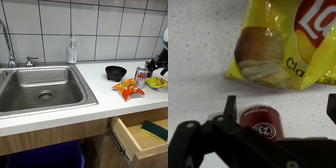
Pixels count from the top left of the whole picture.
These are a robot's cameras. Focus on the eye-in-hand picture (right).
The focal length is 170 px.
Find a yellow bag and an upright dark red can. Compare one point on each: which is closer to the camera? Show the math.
Yellow bag: pixel (293, 49), depth ≈ 12.4 cm
Upright dark red can: pixel (260, 122), depth ≈ 19.9 cm
Comparison: 12.4 < 19.9
Closer: yellow bag
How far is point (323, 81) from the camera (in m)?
0.168
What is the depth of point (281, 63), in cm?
13.5
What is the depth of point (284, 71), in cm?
13.8
